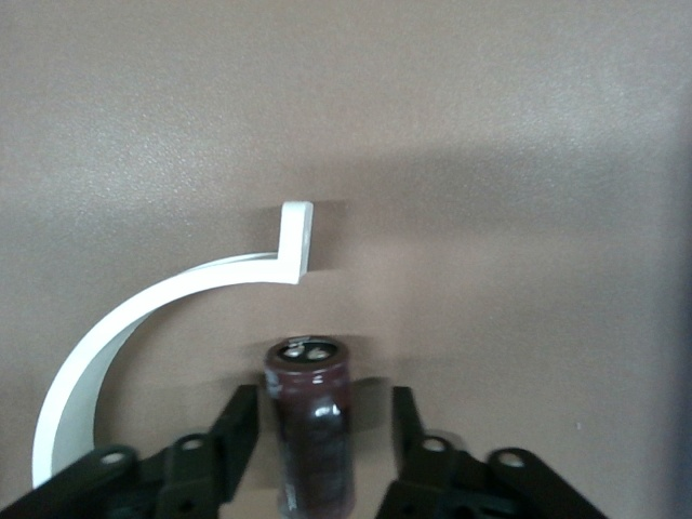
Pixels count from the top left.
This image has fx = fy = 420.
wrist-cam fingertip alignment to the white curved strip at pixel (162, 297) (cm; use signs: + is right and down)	(-5, -5)
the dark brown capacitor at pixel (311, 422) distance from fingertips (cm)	3
